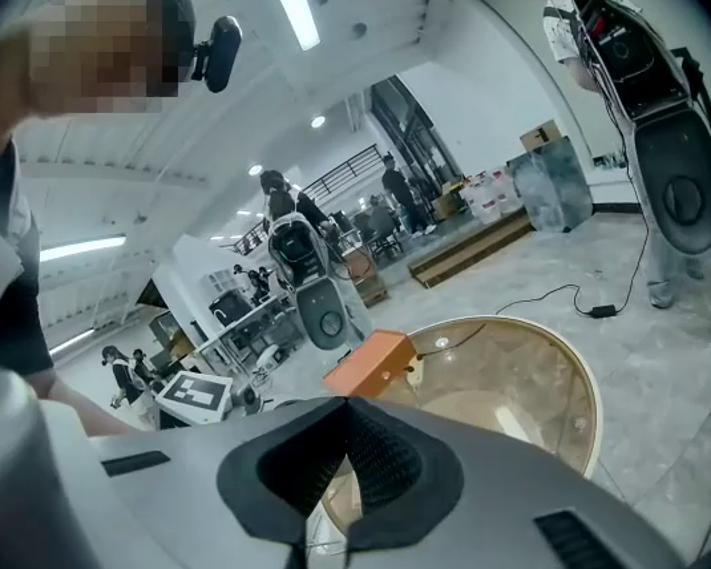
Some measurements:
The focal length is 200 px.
What distance is pixel x=480, y=234 from the camera at? Answer in cm. Format: JSON
Answer:
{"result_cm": 225}
Does pixel x=176, y=327 or pixel x=202, y=172 sit farther from the camera? Format: JSON
Answer:
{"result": "pixel x=176, y=327"}
Tell me which of pixel x=529, y=281 and pixel x=253, y=149 is more distant from the lens. Format: JSON
Answer:
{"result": "pixel x=253, y=149"}
For this photo, is pixel x=257, y=129 or pixel x=319, y=388 closer to the camera? Format: JSON
Answer:
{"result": "pixel x=319, y=388"}
